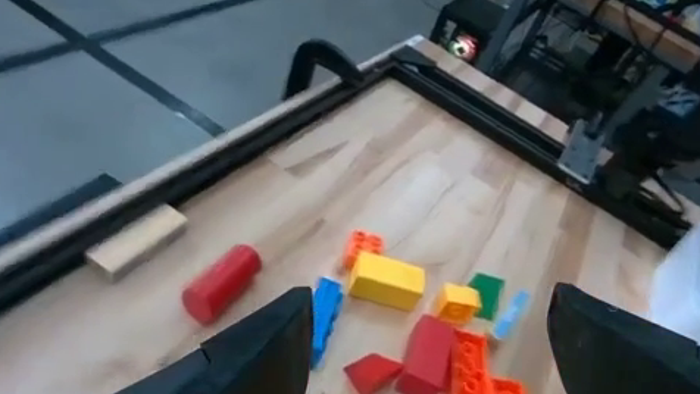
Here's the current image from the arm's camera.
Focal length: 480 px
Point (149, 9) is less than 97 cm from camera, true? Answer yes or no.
No.

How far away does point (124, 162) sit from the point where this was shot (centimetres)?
165.1 cm.

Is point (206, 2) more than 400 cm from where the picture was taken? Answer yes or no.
No.

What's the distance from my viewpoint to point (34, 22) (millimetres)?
2063 mm.

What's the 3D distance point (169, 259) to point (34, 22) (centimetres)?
215.2 cm.

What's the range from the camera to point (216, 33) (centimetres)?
245.1 cm.

